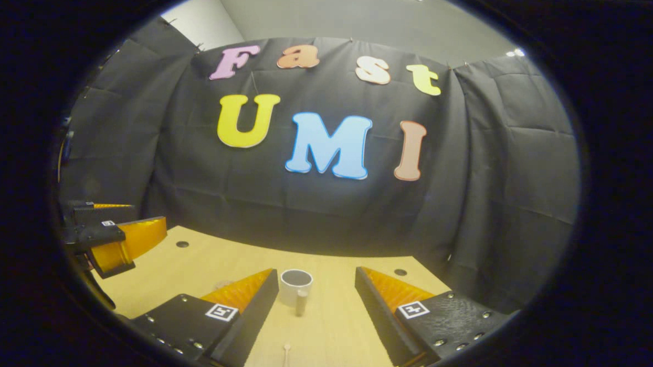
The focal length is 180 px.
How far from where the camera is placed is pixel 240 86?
76.1 centimetres

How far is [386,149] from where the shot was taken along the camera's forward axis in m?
0.759

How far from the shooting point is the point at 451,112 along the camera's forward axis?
2.502ft

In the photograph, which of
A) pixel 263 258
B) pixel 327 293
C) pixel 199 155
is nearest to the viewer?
pixel 327 293

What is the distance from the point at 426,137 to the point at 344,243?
70.6 cm

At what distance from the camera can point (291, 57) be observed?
0.775 meters

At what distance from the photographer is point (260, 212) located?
2.555 feet

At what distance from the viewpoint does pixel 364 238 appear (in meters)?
0.775

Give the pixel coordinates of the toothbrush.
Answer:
(285, 361)

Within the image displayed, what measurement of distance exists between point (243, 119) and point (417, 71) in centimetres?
107.0

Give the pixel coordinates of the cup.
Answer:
[295, 286]

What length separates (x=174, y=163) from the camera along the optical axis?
73.4 centimetres

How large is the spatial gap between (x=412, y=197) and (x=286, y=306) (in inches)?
27.81

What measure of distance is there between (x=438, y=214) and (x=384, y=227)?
30.0 cm

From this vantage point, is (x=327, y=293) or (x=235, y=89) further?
(x=235, y=89)

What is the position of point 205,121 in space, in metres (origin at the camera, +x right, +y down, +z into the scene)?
(-0.653, -0.393, 0.749)

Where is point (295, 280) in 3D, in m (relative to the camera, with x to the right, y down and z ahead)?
(-0.078, 0.290, 0.402)

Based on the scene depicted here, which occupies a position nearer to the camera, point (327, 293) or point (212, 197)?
point (327, 293)

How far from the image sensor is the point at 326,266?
0.587 m
